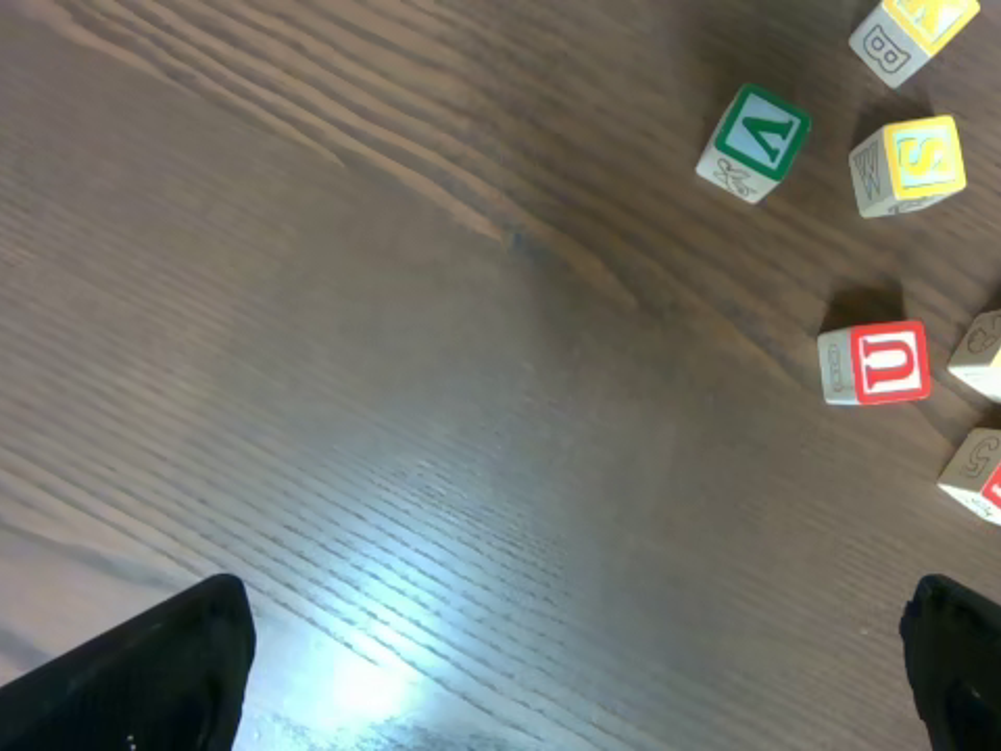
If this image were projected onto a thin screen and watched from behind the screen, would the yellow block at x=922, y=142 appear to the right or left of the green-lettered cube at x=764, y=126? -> left
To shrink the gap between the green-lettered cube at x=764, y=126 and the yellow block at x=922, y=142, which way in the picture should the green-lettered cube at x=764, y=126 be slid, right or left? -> right
